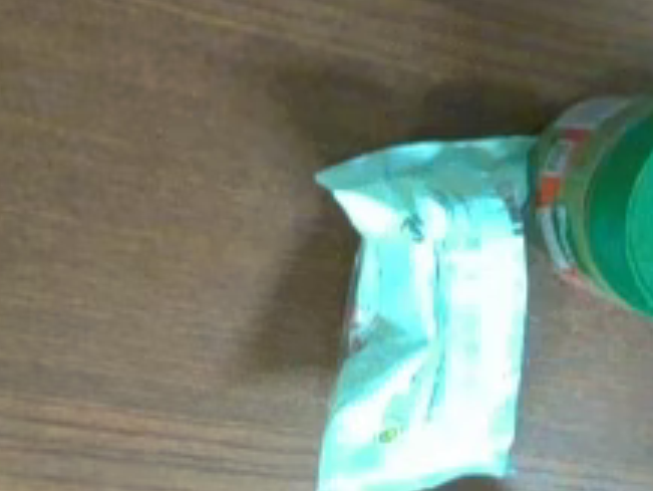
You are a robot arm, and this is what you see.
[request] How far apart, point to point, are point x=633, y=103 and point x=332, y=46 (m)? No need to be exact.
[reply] Just about 0.10 m.
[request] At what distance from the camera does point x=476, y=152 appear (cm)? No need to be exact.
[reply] Maybe 34 cm.
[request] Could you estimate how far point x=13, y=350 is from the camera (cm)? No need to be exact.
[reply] Its depth is about 34 cm.
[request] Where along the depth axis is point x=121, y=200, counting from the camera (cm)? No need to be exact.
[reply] About 34 cm from the camera.
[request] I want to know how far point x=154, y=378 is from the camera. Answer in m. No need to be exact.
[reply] Somewhere near 0.35 m.
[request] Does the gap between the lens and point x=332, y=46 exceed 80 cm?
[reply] nope
